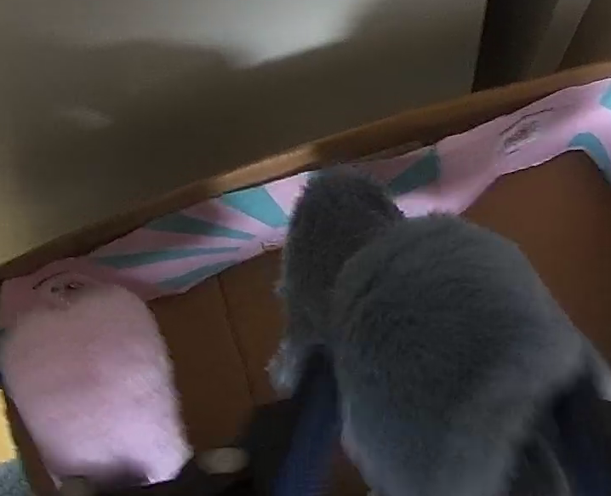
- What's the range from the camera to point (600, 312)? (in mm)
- 226 mm
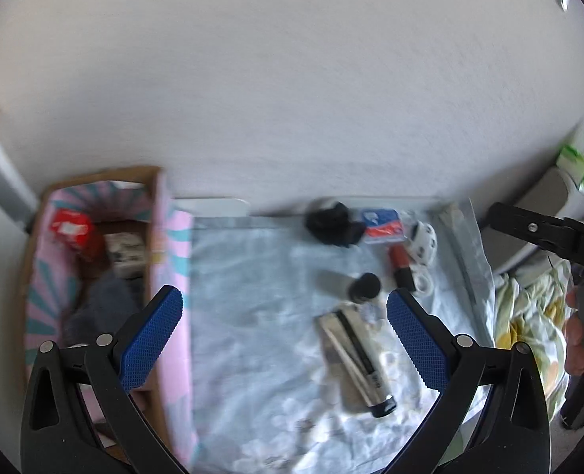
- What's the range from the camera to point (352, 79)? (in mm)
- 178 mm
